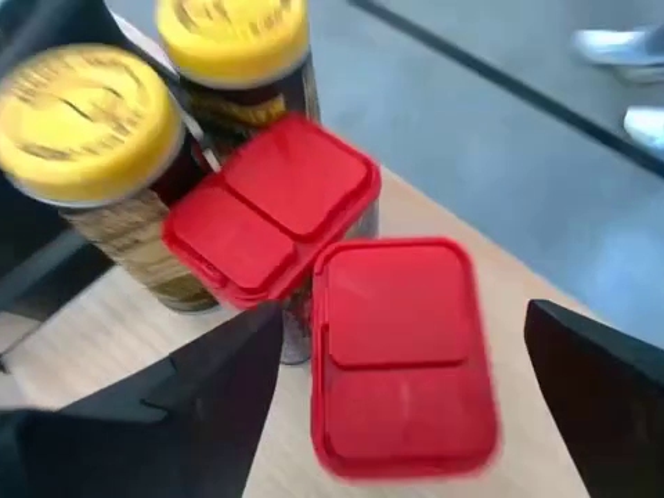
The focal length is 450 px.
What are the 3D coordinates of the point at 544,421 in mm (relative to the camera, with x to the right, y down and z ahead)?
(87, 71, 178)

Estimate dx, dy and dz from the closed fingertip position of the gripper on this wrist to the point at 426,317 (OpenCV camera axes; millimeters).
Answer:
(7, 0, 11)

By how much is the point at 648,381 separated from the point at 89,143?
0.14 metres

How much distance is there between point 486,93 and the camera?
147.3cm

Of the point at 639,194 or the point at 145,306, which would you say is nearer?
the point at 145,306

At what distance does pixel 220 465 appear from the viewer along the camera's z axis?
0.240 feet

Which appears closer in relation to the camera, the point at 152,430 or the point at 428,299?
the point at 152,430

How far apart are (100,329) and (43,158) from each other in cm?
11.4

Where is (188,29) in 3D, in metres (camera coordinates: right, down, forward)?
(-0.043, -0.067, 0.140)

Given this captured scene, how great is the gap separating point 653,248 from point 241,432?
4.651ft

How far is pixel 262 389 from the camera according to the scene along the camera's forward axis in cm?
9.2

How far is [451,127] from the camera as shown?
1.42 metres

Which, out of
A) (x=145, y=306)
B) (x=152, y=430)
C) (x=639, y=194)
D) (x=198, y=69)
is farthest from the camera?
(x=639, y=194)

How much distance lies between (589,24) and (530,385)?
1.88 meters

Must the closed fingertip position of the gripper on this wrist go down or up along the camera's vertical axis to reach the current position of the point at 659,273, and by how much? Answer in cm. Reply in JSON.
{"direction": "down", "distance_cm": 4.7}

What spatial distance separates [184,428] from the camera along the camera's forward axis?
6.2cm

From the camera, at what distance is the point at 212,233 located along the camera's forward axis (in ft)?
0.46

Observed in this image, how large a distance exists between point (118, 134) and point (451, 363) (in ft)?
0.35

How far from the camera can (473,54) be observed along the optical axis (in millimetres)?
1562

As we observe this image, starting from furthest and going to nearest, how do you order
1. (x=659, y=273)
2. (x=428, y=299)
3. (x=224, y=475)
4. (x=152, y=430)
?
(x=659, y=273)
(x=428, y=299)
(x=224, y=475)
(x=152, y=430)

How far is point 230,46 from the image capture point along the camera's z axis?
0.459 feet

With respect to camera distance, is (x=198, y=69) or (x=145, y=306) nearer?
(x=198, y=69)

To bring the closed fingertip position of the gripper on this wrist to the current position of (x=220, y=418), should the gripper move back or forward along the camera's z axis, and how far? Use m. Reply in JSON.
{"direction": "back", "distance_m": 0.036}

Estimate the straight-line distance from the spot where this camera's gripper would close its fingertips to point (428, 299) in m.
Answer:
0.02

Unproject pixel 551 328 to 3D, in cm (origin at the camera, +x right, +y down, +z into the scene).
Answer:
(4.7, 1.7, 9.2)

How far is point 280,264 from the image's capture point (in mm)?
132

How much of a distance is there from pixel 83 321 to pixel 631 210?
141.6 cm
